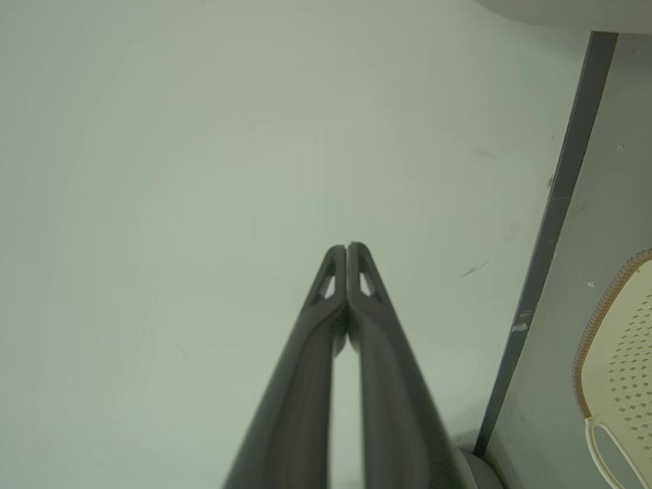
The z-distance from the camera to the surface at (x=81, y=65) is 0.425 m.
The z-distance from the camera to the surface at (x=137, y=119) is 0.471 m.
Seen from the camera, the surface at (x=168, y=202) lies at a depth of 0.549 m.
Seen from the camera, the surface at (x=618, y=420) lies at a depth of 0.424 m.
The 3D distance between the surface at (x=139, y=331) and the surface at (x=618, y=420) comes to 0.821 m.
Looking through the camera, the surface at (x=165, y=381) is about 0.800 m away.
